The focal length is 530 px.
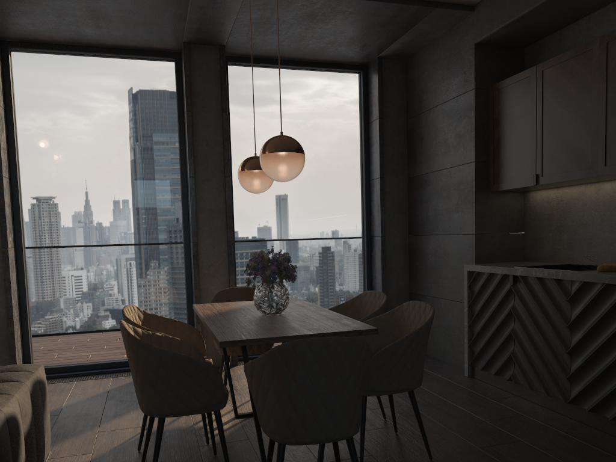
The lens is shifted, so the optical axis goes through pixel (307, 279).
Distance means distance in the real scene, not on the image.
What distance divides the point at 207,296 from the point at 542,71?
3.35 m

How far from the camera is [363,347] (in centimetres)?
210

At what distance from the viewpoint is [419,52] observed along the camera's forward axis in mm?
5195

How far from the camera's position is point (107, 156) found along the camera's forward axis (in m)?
4.95

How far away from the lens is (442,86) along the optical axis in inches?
190

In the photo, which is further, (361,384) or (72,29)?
(72,29)

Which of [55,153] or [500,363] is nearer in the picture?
[500,363]

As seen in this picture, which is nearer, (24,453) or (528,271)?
(24,453)

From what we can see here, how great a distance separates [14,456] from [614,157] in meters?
3.59

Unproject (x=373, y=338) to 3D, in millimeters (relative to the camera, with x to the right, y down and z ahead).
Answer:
(395, 352, 3185)

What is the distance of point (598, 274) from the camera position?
314 centimetres

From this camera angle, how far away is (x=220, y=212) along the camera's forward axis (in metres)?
5.03

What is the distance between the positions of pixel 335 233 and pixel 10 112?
10.6 ft

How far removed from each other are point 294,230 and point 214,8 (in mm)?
2195

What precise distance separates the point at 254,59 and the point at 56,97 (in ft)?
6.17

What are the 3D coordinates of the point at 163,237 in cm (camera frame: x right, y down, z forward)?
(-140, -41, 515)

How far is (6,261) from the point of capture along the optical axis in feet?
14.8

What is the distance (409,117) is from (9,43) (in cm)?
375

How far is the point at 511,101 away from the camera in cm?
416

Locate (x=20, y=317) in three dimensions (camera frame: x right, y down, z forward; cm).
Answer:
(-259, 34, 478)

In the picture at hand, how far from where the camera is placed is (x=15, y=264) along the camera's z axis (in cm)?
471

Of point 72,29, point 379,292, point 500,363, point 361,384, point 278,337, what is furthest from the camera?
point 72,29

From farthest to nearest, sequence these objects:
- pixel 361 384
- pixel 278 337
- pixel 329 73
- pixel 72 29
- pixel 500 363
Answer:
pixel 329 73
pixel 72 29
pixel 500 363
pixel 278 337
pixel 361 384
